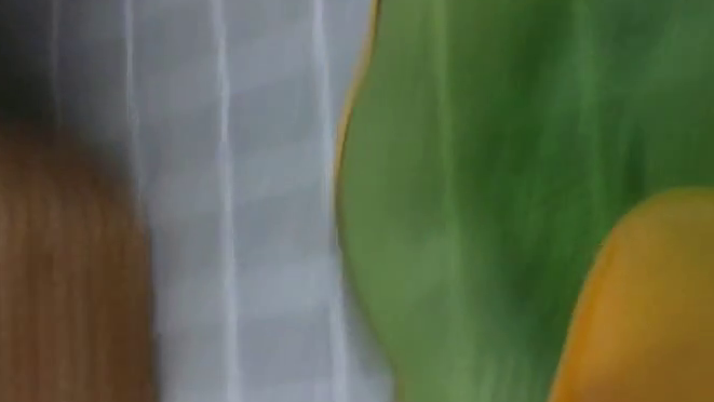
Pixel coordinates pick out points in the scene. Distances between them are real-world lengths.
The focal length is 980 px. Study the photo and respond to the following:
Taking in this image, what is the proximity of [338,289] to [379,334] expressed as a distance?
58 millimetres

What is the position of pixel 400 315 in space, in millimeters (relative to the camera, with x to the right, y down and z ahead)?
(12, 32, 272)

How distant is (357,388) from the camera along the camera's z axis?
0.316 m

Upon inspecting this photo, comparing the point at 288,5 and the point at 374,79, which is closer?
the point at 374,79

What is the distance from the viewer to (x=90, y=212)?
0.369 m

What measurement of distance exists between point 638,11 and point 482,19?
0.042 metres

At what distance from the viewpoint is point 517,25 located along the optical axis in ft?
0.891

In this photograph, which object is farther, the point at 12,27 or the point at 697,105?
the point at 12,27

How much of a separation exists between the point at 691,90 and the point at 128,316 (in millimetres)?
220

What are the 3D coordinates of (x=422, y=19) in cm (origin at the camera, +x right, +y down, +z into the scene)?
(1.9, -5.1, 27.8)

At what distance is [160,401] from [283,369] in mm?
63

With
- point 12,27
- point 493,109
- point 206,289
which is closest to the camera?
point 493,109

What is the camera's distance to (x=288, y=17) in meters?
0.351

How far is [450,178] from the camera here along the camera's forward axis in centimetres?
27.9

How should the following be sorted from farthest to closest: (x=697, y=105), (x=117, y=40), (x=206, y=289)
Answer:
1. (x=117, y=40)
2. (x=206, y=289)
3. (x=697, y=105)

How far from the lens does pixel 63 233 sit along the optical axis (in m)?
0.358

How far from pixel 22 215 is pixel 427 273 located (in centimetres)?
15.5

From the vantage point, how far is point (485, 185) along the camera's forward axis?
11.01 inches

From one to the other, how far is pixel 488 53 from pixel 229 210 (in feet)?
0.418

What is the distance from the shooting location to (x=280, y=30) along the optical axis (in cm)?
35.2

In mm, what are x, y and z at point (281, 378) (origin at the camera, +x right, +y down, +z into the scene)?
(-26, 61, 336)

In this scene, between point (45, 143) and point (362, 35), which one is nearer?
point (362, 35)

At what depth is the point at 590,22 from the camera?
0.876 feet
